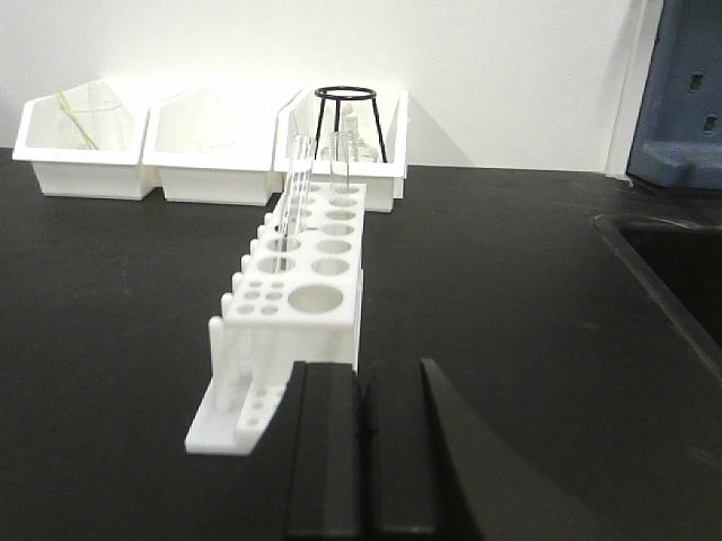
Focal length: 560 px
At what distance from the camera does pixel x=137, y=362 appear?
409 millimetres or so.
How far apart are pixel x=589, y=399 and pixel x=485, y=291 in real space, point to point?
About 154 millimetres, straight-line.
When you look at this picture and think about how far things are from the camera, which would you say is nearer, pixel x=589, y=399 or pixel x=405, y=303?
Looks like pixel x=589, y=399.
Measure pixel x=137, y=362 to pixel x=405, y=303, straight line.
Around 223 millimetres, point to point.
Please estimate how far pixel x=104, y=311 lies from pixel x=290, y=292.
235 millimetres or so.
